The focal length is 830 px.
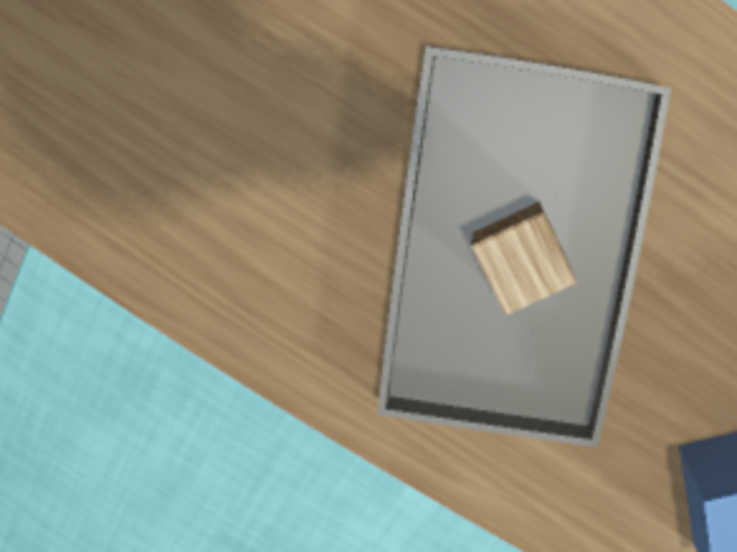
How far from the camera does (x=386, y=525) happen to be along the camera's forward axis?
0.395 metres

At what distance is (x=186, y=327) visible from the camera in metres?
0.383

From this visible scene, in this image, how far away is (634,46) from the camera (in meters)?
0.323

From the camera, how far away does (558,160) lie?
0.336 metres

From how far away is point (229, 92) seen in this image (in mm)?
353

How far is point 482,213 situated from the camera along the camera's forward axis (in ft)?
1.137

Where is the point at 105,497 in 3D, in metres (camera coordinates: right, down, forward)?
(-0.142, 0.114, 0.416)

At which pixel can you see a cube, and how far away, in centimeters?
[522, 259], 31.7 centimeters

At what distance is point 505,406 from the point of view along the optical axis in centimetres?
36.5

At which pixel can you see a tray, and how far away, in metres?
[482,178], 0.343 metres

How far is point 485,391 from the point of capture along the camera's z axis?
365mm
